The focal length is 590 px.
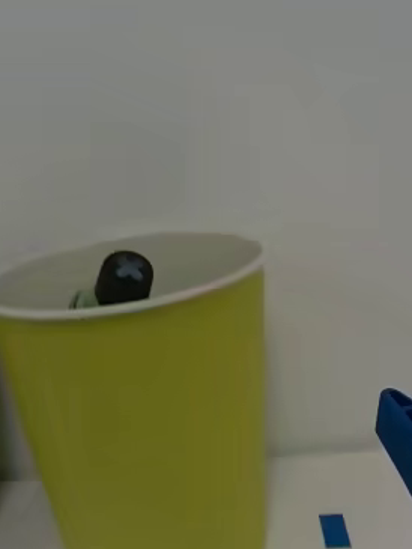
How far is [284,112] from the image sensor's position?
47.6 centimetres

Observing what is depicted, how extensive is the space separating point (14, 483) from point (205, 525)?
0.264 m

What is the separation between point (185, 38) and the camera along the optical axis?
0.456 meters

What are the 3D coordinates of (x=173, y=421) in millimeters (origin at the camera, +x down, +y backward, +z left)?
(88, -357, 20)

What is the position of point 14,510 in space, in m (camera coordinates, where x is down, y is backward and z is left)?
(0.214, -0.533, 0.174)

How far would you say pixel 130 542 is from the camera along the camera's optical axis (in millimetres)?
386

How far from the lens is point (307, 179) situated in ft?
1.621

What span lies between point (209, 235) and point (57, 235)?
13.2 centimetres

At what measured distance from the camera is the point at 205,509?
38.7 centimetres

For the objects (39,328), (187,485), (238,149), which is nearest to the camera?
(39,328)

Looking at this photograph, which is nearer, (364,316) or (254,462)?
(254,462)

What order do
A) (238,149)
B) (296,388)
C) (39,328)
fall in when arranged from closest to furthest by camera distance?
(39,328)
(238,149)
(296,388)

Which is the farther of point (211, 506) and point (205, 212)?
point (205, 212)

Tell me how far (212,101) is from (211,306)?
203mm

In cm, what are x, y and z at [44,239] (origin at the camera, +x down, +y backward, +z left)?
(-3.0, -50.3, 14.0)

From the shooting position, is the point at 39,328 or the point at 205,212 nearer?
the point at 39,328

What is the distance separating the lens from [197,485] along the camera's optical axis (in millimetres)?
379

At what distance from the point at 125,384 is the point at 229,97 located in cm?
25.2

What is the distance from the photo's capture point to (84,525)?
39.1cm

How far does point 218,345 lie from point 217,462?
3.23 inches

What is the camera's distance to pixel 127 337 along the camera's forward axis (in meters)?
0.327

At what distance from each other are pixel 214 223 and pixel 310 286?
0.101 m

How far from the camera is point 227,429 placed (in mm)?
379
